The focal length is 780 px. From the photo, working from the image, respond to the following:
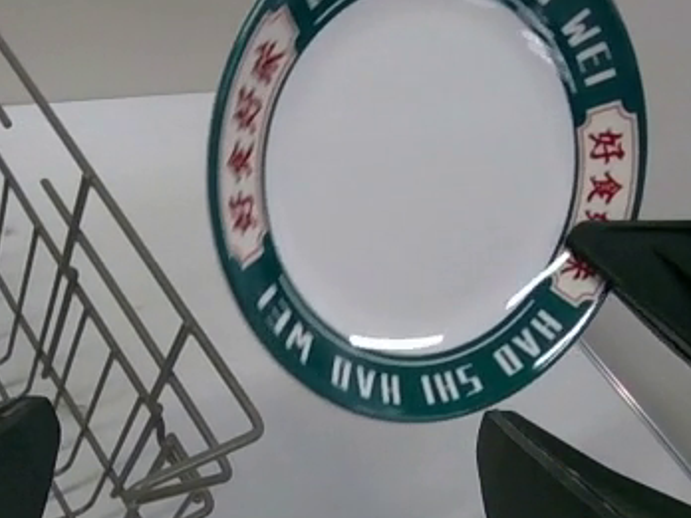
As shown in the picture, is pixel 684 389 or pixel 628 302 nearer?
pixel 628 302

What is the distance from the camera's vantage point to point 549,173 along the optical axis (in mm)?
355

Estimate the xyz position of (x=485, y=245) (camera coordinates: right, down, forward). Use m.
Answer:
(0.061, -0.005, 0.353)

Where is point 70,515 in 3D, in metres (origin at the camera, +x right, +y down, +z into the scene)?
(-0.174, 0.162, 0.470)

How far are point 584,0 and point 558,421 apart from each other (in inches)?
20.71

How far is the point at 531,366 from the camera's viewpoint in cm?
34.4

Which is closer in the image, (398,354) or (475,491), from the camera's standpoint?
(398,354)

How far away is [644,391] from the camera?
89.8 centimetres

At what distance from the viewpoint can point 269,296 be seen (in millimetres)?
297

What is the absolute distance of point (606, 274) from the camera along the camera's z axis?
13.69 inches

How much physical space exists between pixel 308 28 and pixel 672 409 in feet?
2.429

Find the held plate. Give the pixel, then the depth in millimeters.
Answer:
(423, 147), 336 millimeters

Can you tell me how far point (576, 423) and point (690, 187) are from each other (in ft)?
0.887

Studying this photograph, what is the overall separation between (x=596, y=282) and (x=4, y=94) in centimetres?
55.2

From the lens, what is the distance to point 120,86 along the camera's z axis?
0.766 m

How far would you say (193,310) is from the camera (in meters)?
0.637

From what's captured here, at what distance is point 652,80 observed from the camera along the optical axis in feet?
2.759

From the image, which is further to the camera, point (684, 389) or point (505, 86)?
point (684, 389)
